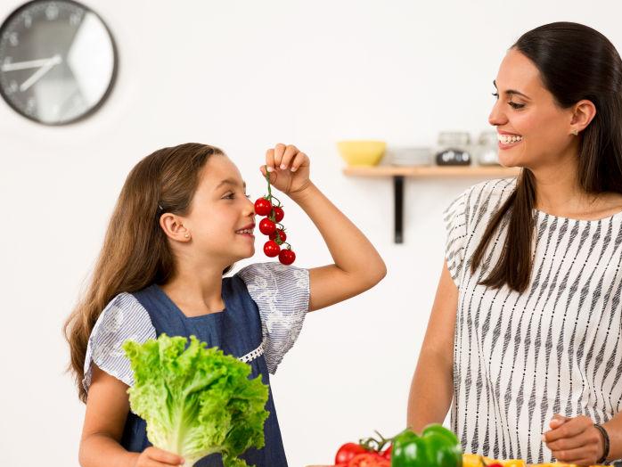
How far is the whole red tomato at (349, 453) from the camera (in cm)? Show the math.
Edges: (334, 463), (364, 447)
True size ≈ 5.6 cm
Apparent size = √((364 − 334)² + (463 − 447)²) = 34 px
Focal length ≈ 920 px
Distance from the camera = focal length × true size / apparent size = 920 × 5.6 / 34 = 151.5 cm
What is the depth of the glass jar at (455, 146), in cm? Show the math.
Edges: (434, 156), (471, 156)
True size ≈ 15.9 cm
Apparent size = 471 − 434 = 37 px
Distance from the camera = focal length × true size / apparent size = 920 × 15.9 / 37 = 395.4 cm
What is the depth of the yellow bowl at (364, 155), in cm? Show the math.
Edges: (337, 149), (386, 148)
True size ≈ 21.1 cm
Apparent size = √((386 − 337)² + (149 − 148)²) = 49 px
Distance from the camera = focal length × true size / apparent size = 920 × 21.1 / 49 = 396.2 cm
